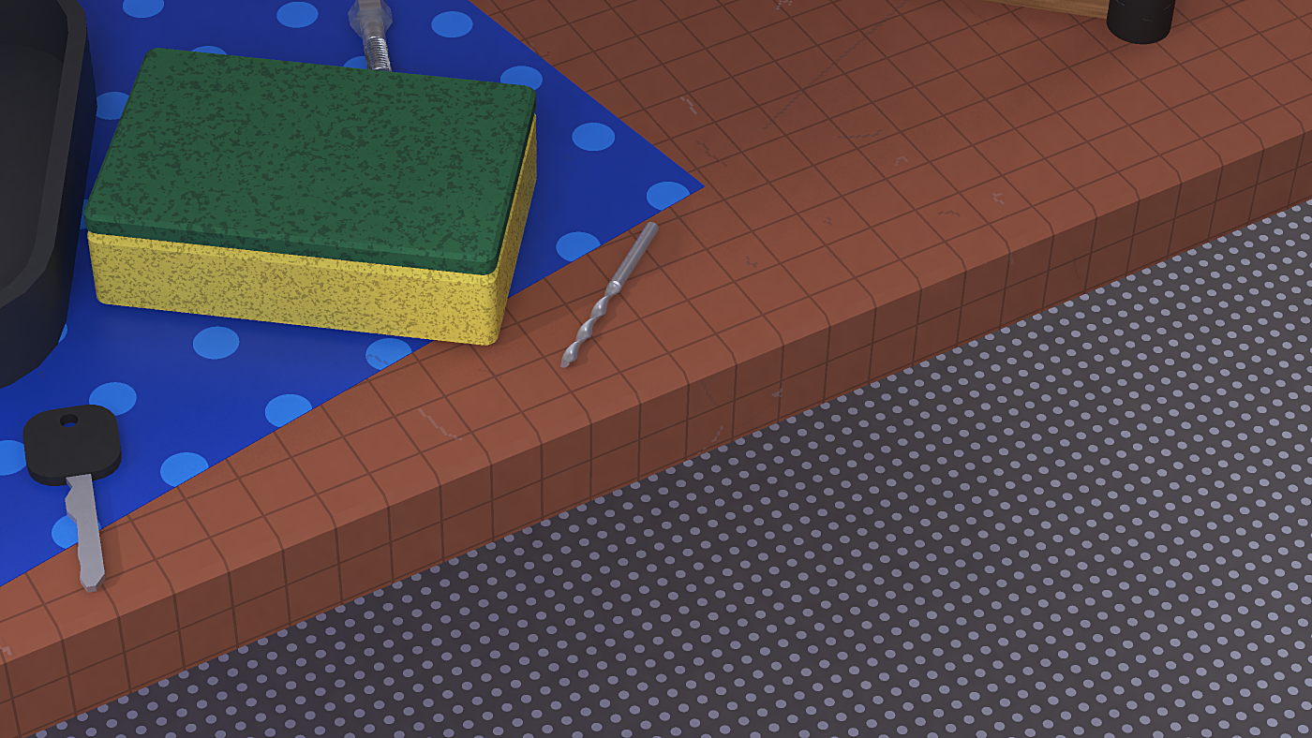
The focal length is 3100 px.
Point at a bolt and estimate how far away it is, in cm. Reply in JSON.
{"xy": [372, 31], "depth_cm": 77.4}
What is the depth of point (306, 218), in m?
0.694
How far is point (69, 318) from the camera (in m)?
0.712
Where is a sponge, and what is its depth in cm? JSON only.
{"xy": [315, 196], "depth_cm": 69.9}
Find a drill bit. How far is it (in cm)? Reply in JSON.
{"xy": [611, 290], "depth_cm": 71.9}
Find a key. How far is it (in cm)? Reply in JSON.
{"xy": [76, 469], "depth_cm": 67.5}
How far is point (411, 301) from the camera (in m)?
0.698
